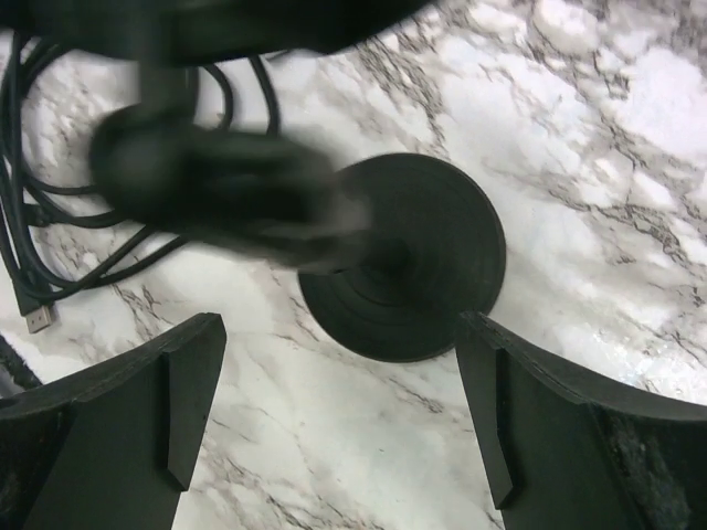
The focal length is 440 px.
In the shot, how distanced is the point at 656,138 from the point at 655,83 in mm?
27

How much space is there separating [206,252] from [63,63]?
0.597ft

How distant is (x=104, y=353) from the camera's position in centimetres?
28.2

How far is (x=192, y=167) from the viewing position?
0.056 meters

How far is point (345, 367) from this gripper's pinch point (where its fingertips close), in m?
0.096

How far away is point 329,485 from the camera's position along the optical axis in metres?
0.237

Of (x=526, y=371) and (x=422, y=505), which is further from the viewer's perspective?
(x=422, y=505)

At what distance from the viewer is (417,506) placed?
0.224 meters

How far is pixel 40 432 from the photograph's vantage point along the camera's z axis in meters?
0.063

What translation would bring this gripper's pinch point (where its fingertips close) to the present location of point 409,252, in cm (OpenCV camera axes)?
(3.3, -2.7, 7.0)

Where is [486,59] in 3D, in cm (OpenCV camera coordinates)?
(6.9, -11.0, 22.7)

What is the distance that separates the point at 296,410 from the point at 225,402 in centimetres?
4.5

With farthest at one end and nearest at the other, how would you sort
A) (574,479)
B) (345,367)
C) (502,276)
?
(345,367), (502,276), (574,479)

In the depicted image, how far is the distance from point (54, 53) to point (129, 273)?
172 millimetres

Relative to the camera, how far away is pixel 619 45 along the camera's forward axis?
21.0 centimetres

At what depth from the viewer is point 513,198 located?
22.0 cm

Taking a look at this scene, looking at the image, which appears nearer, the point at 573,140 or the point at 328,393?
the point at 573,140

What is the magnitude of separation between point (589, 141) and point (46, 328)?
1.163 feet

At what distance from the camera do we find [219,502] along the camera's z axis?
0.255 metres

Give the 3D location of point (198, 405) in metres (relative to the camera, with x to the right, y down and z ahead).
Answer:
(-0.046, 0.040, 0.125)

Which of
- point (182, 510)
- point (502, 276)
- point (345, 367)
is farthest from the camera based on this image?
point (182, 510)

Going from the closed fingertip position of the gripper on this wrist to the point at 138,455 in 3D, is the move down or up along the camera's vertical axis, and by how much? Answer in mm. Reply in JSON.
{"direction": "down", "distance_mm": 20}

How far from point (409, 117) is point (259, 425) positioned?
194 mm

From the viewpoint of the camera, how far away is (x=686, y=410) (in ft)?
0.219

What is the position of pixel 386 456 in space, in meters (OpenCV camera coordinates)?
(0.016, 0.101, 0.230)

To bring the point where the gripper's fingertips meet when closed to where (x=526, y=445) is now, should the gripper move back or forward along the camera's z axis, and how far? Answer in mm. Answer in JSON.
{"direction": "back", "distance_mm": 56}

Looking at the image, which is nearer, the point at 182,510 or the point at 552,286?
the point at 552,286
